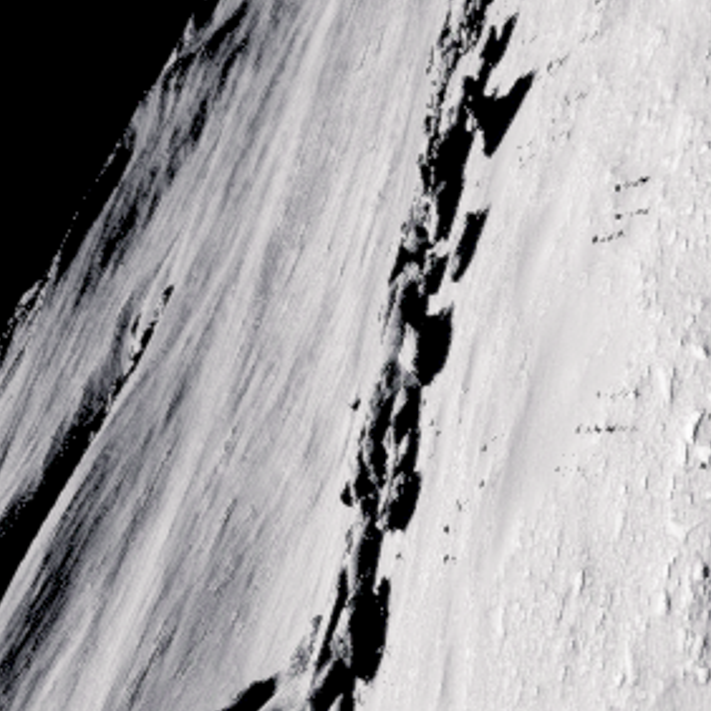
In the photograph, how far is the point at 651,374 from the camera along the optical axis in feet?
10.6

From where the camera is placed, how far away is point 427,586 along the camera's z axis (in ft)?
21.3

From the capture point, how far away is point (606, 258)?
162 inches

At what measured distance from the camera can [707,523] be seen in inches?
101

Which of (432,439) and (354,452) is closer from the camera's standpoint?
(432,439)

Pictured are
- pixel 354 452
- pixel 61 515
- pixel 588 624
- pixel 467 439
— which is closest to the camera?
pixel 588 624

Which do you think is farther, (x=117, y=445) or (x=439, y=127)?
(x=117, y=445)

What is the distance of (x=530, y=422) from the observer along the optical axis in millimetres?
4644

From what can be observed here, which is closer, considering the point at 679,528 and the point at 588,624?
the point at 679,528

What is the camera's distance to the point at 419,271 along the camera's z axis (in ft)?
38.6

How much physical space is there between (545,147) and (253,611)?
1999 cm

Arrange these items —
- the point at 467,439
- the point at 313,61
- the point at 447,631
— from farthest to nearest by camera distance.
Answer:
1. the point at 313,61
2. the point at 467,439
3. the point at 447,631

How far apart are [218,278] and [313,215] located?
33950mm

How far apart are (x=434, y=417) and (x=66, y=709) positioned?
133ft

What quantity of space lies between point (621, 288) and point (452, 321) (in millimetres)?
4591

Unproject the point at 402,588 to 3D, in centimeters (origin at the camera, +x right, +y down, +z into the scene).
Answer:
(46, 196, 774)

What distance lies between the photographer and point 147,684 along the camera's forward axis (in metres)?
29.4

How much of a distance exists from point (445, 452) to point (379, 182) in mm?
22444

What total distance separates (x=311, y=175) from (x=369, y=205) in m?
15.6

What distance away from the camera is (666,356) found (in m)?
3.12

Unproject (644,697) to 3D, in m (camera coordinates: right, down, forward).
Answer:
(0.91, 1.02, 2.71)

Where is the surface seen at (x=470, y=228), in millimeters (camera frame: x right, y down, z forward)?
(1207, -1340, 8226)

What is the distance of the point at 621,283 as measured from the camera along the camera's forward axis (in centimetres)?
381
